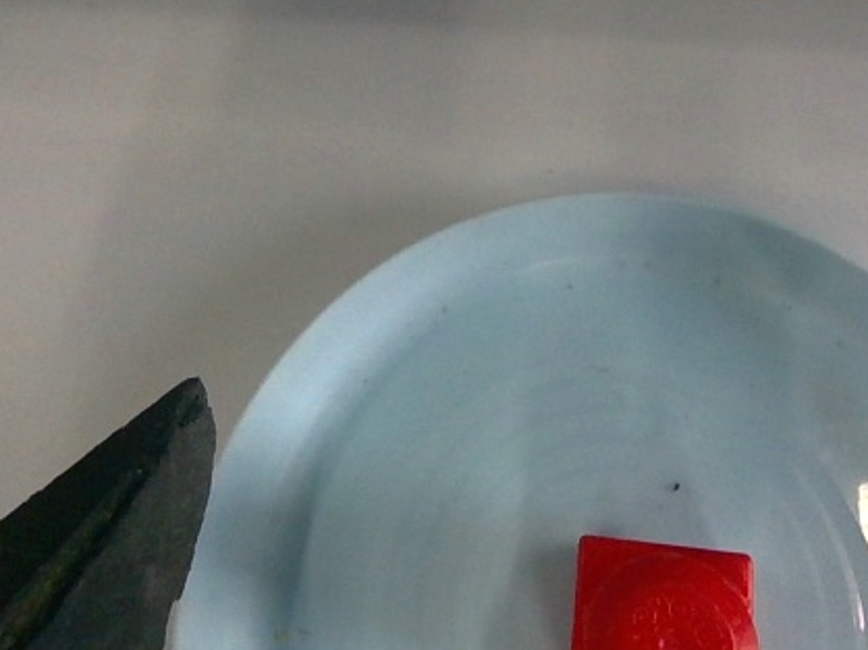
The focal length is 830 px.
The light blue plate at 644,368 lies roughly 10 centimetres from the fingertips.
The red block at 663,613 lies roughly 7 centimetres from the fingertips.
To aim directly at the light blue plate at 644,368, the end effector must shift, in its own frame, down.
